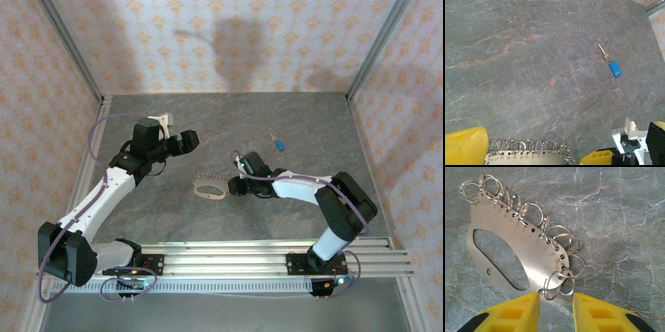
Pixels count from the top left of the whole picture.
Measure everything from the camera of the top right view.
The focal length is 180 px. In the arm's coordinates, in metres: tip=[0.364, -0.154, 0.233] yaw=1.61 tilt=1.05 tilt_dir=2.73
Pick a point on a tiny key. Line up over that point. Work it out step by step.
Tiny key: pixel (613, 68)
Going straight down, the gripper lands at: (476, 142)
Offset right in the picture ~ 0.313 m
Offset up in the picture ~ 0.197 m
Picture right, in the arm's axes = (cos(yaw), sin(yaw)) = (cos(1.61), sin(1.61)) = (-0.039, 0.999)
Picture up, in the arm's axes = (-sin(yaw), cos(yaw)) = (-0.999, -0.039)
Move = offset right * picture right + offset up * picture up = 0.313 * (-0.039, 0.999) + 0.197 * (-0.999, -0.039) = (-0.209, 0.305) m
New position = tip + move = (0.364, -0.154) + (-0.209, 0.305) = (0.155, 0.151) m
Distance to move = sqrt((-0.209)**2 + 0.305**2) = 0.370 m
Already lined up (within 0.02 m)? 0.370 >= 0.02, so no
